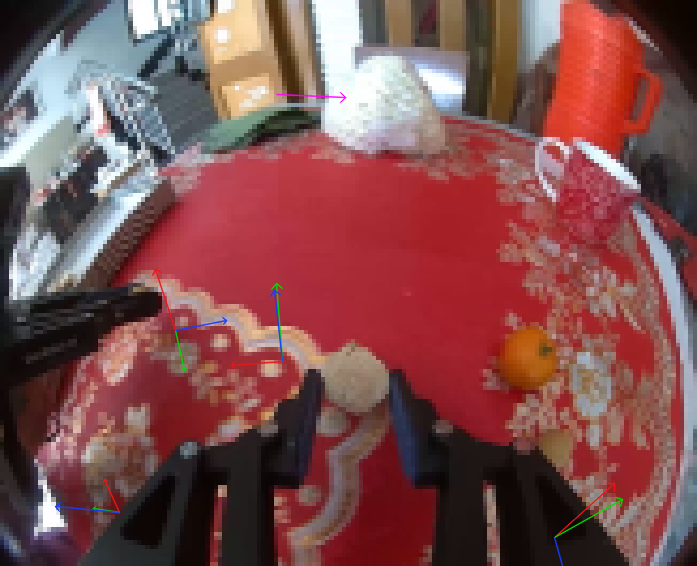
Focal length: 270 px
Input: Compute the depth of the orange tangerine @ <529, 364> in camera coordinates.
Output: 0.112 metres
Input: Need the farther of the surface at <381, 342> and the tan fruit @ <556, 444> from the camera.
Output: The surface at <381, 342>
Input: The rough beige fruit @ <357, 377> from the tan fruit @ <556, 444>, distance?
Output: 0.110 metres
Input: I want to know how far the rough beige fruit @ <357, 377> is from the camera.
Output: 0.109 metres
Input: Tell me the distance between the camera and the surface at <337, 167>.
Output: 0.269 metres
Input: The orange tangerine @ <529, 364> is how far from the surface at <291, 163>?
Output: 0.316 metres
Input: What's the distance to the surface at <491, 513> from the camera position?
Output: 0.095 metres
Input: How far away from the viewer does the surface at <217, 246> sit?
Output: 0.217 metres
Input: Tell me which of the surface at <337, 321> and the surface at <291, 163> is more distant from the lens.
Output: The surface at <291, 163>
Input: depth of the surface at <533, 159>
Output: 0.277 metres
